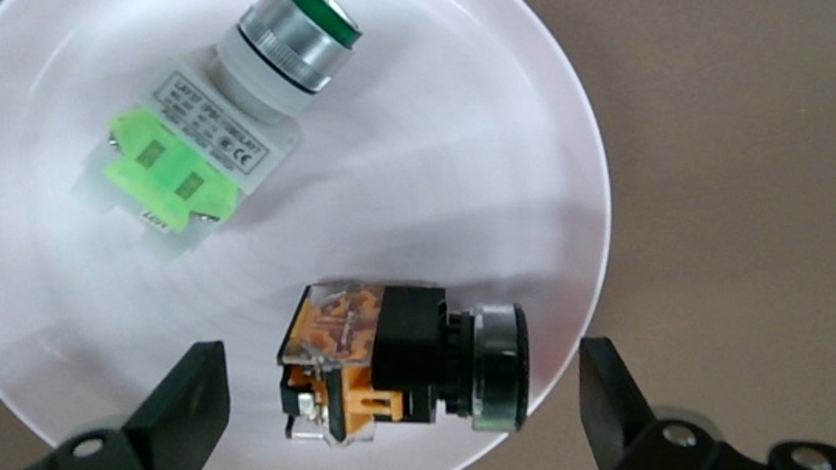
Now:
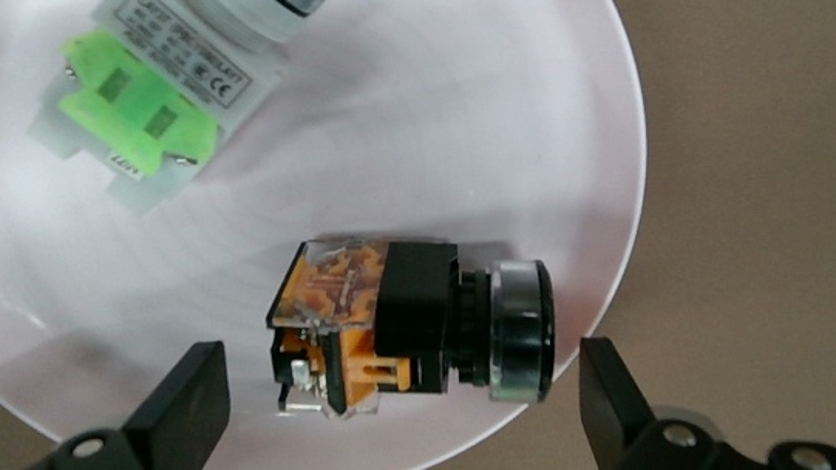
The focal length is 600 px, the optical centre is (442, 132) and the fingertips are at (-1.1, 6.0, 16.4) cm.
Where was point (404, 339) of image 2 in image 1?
[398, 375]
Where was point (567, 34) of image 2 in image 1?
[541, 105]
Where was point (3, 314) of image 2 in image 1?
[33, 346]
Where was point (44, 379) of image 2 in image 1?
[63, 403]
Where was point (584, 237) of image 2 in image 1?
[559, 279]
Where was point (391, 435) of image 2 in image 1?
[386, 461]
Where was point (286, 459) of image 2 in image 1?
out of view
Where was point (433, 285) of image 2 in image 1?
[423, 326]
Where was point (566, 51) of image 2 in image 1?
[540, 119]
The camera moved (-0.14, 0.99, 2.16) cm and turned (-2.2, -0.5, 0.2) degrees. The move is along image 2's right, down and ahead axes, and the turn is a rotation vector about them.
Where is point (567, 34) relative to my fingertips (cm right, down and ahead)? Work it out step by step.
Same point in image 1: (541, 105)
Lens distortion: small
With the camera's turn undone = (541, 105) rotated by (2.2, 0.5, -0.2) degrees = (547, 81)
Shift in y = 81 − 34 = 47 px
Pixels from centre = 81 − 132 = -51 px
Depth = (focal length × move down − pixels from centre × move ahead) ÷ shift = (600 × 0.99 − (-51) × 2.16) ÷ 47 = (594 − (-110.16)) ÷ 47 = 704.16 ÷ 47 = 15.0 cm
Right of the camera = (x − centre x) × depth ÷ focal length = (567 − 442) × 15.0 ÷ 600 = 3.1 cm
Down from the camera = (y − centre y) × depth ÷ focal length = (34 − 132) × 15.0 ÷ 600 = -2.5 cm
Offset = (right, down, depth) − fingertips = (3.1, -2.5, 15.0) − (-1.1, 6.0, 16.4) = (4.2, -8.5, -1.4) cm
Between the fingers? no
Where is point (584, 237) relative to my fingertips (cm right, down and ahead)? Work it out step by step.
Same point in image 1: (559, 279)
Lens distortion: small
With the camera's turn undone = (559, 279) rotated by (2.2, 0.5, -0.2) degrees = (564, 255)
Shift in x = 564 − 584 = -20 px
Pixels from centre = 564 − 442 = 122 px
Depth = (focal length × move right − pixels from centre × move ahead) ÷ shift = (600 × (-0.14) − 122 × 2.16) ÷ (-20) = (-84 − 263.52) ÷ (-20) = -347.52 ÷ (-20) = 17.4 cm
Right of the camera = (x − centre x) × depth ÷ focal length = (584 − 442) × 17.4 ÷ 600 = 4.1 cm
Down from the camera = (y − centre y) × depth ÷ focal length = (237 − 132) × 17.4 ÷ 600 = 3.0 cm
Offset = (right, down, depth) − fingertips = (4.1, 3.0, 17.4) − (-1.1, 6.0, 16.4) = (5.2, -3.0, 1.0) cm
Between the fingers? no
